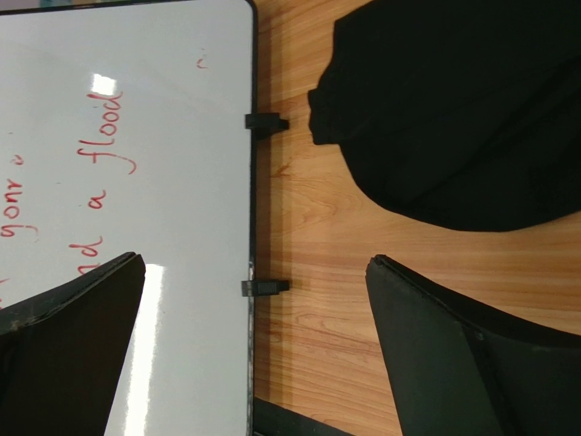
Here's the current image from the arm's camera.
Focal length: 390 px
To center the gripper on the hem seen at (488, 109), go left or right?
With the gripper as reference, the hem seen at (488, 109) sits to the right.
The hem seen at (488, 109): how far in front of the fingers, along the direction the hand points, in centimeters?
In the pointing direction, the distance still to close between the jaws and the hem seen at (488, 109) is 10.7 centimetres.
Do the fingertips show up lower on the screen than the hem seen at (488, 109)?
Yes.
